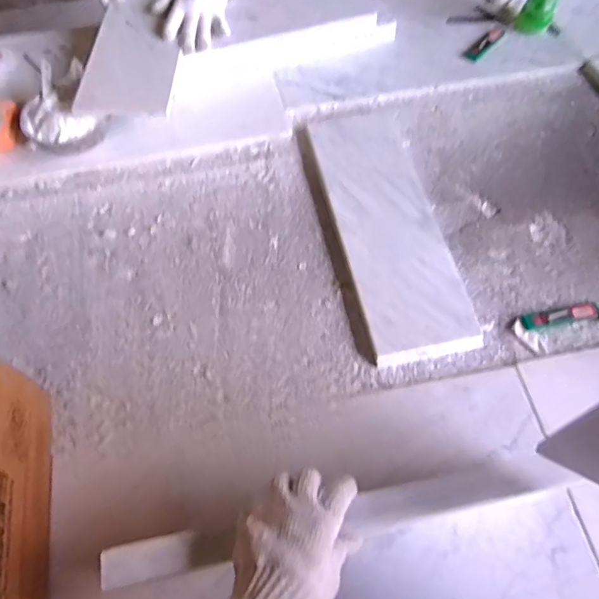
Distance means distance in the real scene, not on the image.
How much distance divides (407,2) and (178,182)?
23.99 inches

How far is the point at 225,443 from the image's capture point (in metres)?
0.644

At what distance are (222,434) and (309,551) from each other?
11.59 inches

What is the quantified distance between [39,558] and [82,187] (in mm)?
574

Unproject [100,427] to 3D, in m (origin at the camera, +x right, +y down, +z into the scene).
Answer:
(-0.260, 0.168, 0.647)

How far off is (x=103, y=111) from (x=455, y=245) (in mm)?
617

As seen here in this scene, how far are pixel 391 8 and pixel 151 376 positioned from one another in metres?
0.850

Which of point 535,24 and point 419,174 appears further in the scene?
point 535,24

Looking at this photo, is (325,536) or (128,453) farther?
(128,453)

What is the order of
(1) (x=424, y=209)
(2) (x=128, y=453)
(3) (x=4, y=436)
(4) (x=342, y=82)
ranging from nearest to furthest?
(3) (x=4, y=436) < (2) (x=128, y=453) < (1) (x=424, y=209) < (4) (x=342, y=82)

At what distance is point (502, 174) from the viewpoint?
33.13 inches

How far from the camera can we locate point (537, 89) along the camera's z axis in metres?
0.949

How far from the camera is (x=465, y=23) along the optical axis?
104.0cm

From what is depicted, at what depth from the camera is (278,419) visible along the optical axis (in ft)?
2.147

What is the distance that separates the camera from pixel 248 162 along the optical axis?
871 millimetres

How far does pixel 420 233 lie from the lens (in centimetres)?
76.8

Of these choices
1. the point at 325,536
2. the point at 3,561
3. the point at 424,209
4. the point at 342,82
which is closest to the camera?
the point at 325,536

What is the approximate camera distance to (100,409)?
2.163 ft

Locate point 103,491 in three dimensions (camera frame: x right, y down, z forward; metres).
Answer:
(-0.239, 0.235, 0.602)

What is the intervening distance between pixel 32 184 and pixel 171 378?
0.449 m

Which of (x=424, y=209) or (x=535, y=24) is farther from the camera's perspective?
(x=535, y=24)

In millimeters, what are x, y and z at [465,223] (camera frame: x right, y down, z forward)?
(271, -122, 806)

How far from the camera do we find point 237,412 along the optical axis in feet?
2.163
